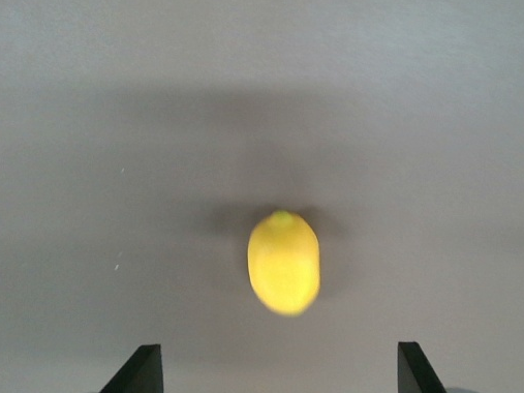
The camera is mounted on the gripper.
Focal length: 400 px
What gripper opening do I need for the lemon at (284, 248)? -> Around 0.058 m, I'd say.
